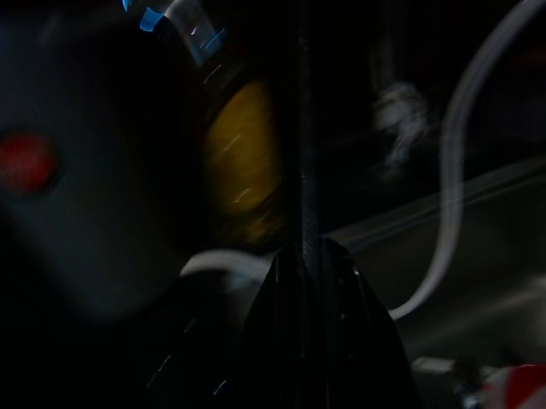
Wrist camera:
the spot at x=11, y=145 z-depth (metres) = 0.214
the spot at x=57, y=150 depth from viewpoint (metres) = 0.223
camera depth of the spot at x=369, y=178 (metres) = 0.437
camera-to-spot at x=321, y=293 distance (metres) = 0.081
